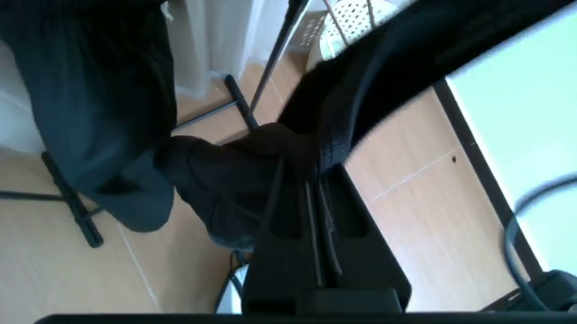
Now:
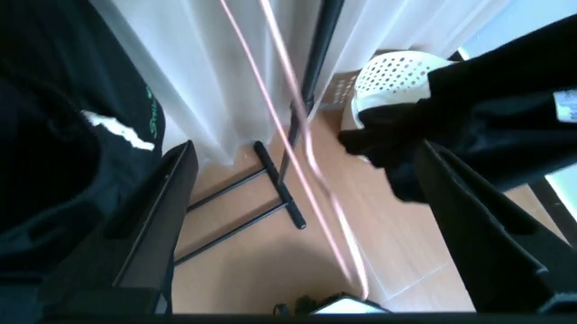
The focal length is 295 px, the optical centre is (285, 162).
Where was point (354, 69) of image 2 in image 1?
[324, 9]
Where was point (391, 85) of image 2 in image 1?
[352, 33]
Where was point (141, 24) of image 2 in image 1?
out of view
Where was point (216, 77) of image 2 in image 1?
out of view
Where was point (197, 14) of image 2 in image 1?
out of view
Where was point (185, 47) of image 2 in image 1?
out of view
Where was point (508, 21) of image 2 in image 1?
out of view
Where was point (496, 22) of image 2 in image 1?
out of view
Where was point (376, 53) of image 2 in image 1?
out of view
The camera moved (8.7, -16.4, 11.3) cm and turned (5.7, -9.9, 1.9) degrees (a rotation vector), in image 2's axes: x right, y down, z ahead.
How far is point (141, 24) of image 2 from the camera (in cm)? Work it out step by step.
Match in image 1: out of view, so can't triangulate
Estimated depth ~ 39.6 cm
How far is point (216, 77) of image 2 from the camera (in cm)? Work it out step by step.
Match in image 1: out of view, so can't triangulate
Estimated depth ~ 75.5 cm
